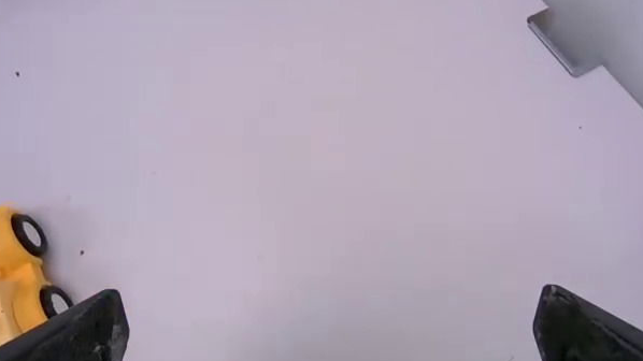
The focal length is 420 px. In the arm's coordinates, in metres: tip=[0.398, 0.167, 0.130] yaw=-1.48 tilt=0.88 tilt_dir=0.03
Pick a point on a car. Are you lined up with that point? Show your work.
Car: pixel (18, 265)
Where the gripper would land if it went straight down: (311, 334)
Offset right in the image ≈ -0.162 m
Offset up in the image ≈ 0.033 m
Image right, in the arm's axes = (cos(yaw), sin(yaw)) = (cos(-1.48), sin(-1.48)) = (0.091, -0.996)
Image up, in the arm's axes = (-sin(yaw), cos(yaw)) = (0.996, 0.091)
Move = offset right × image right + offset up × image up = -0.162 × (0.091, -0.996) + 0.033 × (0.996, 0.091) = (0.018, 0.164) m
Goal = tip + move = (0.398, 0.167) + (0.018, 0.164) = (0.416, 0.331) m
Length of the move = √(0.018² + 0.164²) = 0.165 m
Lined up (within 0.02 m)? 0.165 ≥ 0.02, so no
